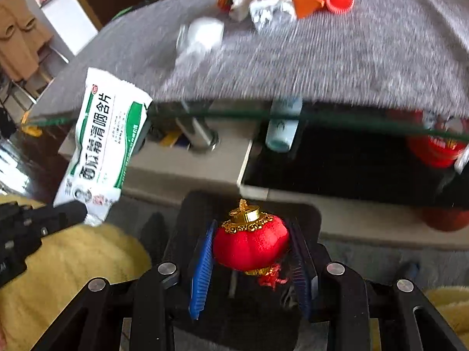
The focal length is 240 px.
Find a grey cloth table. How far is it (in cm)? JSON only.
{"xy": [403, 48], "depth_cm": 16.5}
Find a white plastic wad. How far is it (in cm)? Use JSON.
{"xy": [203, 36], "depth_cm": 20.5}
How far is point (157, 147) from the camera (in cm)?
40.4
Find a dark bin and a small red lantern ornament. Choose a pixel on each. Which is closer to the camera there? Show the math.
Dark bin: at (249, 317), depth ≈ 23.1 cm
Small red lantern ornament: at (251, 246), depth ≈ 9.6 cm
Compare the depths: 9.6 < 23.1
Answer: small red lantern ornament
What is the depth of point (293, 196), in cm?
31.7
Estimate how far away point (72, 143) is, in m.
0.524
